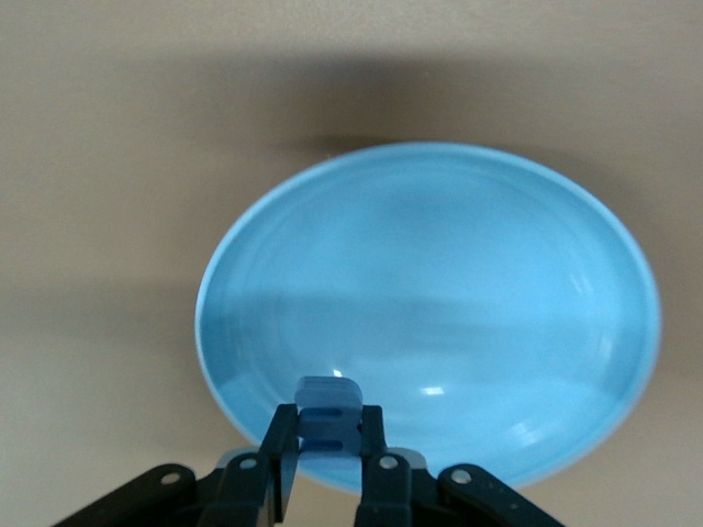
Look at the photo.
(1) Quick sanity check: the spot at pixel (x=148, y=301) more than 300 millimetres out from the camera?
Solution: No
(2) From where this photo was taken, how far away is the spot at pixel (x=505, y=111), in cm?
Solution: 15.8 centimetres
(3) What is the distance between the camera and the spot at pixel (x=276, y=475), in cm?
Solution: 12.5 centimetres
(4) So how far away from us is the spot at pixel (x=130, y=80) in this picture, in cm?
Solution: 16.1 centimetres
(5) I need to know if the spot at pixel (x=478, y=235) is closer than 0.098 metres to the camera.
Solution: No
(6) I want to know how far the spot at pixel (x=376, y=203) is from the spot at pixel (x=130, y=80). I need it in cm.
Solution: 10.5 centimetres
